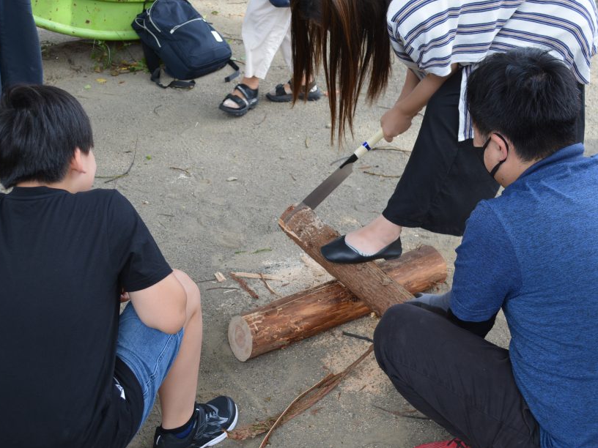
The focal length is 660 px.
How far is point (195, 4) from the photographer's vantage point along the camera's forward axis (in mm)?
5861

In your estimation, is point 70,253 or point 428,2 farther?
point 428,2

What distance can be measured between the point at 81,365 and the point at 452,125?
1436 mm

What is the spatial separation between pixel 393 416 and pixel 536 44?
134 centimetres

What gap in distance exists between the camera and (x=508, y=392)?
1.71 meters

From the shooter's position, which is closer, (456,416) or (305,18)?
(456,416)

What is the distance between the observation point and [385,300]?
242cm

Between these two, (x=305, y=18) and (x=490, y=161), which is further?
(x=305, y=18)

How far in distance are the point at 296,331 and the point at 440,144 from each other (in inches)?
34.3

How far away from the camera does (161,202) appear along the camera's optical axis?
11.2ft

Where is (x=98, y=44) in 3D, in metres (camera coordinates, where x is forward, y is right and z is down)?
(4.93, -1.50, -1.35)

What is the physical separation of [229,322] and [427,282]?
860mm

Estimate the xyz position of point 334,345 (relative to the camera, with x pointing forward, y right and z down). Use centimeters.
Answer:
(261, 14, 48)

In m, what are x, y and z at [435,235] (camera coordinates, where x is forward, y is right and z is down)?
(3.29, 0.68, 0.06)

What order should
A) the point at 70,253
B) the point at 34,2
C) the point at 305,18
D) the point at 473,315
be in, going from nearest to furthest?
the point at 70,253, the point at 473,315, the point at 305,18, the point at 34,2

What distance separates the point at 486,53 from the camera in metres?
2.14

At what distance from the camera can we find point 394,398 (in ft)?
7.81

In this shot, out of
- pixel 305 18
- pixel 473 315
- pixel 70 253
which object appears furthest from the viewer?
pixel 305 18

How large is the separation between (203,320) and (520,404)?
1.39m

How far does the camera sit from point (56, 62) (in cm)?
480

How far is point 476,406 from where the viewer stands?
175 centimetres

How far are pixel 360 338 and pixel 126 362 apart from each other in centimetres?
114

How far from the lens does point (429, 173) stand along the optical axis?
235 centimetres
